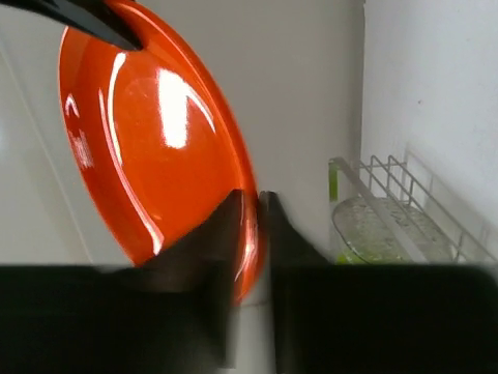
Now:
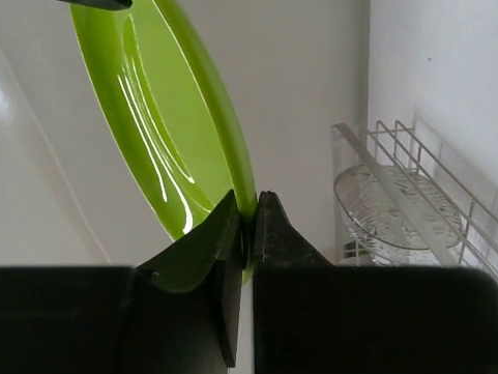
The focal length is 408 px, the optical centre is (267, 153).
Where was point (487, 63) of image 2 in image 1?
[472, 108]
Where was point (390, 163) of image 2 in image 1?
[384, 195]
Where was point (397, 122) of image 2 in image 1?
[390, 157]
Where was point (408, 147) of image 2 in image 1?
[400, 180]
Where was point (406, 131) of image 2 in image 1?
[398, 165]
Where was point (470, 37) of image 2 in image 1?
[457, 84]
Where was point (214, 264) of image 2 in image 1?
on the gripper
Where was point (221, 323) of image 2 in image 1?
on the gripper
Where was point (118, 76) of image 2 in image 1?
moved
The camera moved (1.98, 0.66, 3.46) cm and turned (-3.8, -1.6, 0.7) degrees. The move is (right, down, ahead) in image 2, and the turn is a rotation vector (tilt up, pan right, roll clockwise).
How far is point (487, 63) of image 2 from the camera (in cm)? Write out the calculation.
Match in image 1: (472, 108)
Lens distortion: small
Corrected for the turn = (472, 108) rotated by (3.8, 1.6, -0.7) degrees = (488, 77)
Shift in y = 77 - 63 = 14 px
Pixels from centre = 77 - 153 = -76 px
Depth = (focal length * move down - pixels from centre * move ahead) / shift = (408 * 0.66 - (-76) * 3.46) / 14 = (269.28 - (-262.96)) / 14 = 532.24 / 14 = 38.0 cm
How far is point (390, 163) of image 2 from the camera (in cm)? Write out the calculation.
Match in image 1: (384, 195)
Lens distortion: small
Corrected for the turn = (384, 195) rotated by (3.8, 1.6, -0.7) degrees = (396, 167)
Shift in x = 396 - 390 = 6 px, too small to triangulate
Depth: about 66.1 cm
